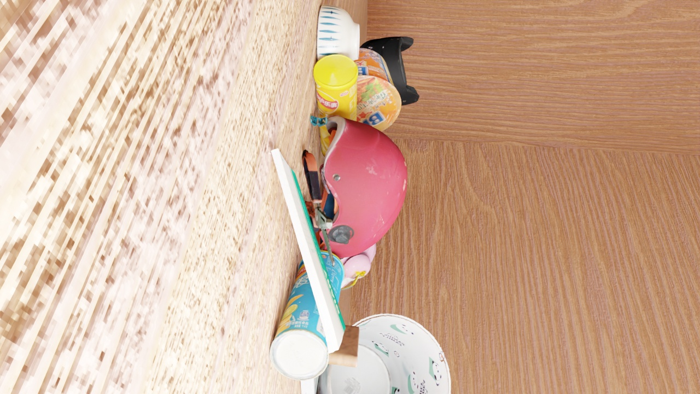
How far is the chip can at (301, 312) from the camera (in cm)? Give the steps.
Edge pixels: (333, 255), (292, 379)
Real size across the view ≈ 17.4 cm
Size in the image = √((333 - 292)² + (379 - 255)²) = 131 px
Focal length ≈ 500 px
Distance from the camera = focal length × real size / size in the image = 500 × 17.4 / 131 = 66.4 cm
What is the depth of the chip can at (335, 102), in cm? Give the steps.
Edge pixels: (316, 61), (326, 151)
Real size across the view ≈ 15.9 cm
Size in the image = √((326 - 316)² + (151 - 61)²) = 91 px
Distance from the camera = focal length × real size / size in the image = 500 × 15.9 / 91 = 87.4 cm
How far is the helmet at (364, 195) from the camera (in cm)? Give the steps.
Edge pixels: (342, 117), (342, 258)
Real size across the view ≈ 22.9 cm
Size in the image = 258 - 117 = 141 px
Distance from the camera = focal length × real size / size in the image = 500 × 22.9 / 141 = 81.2 cm
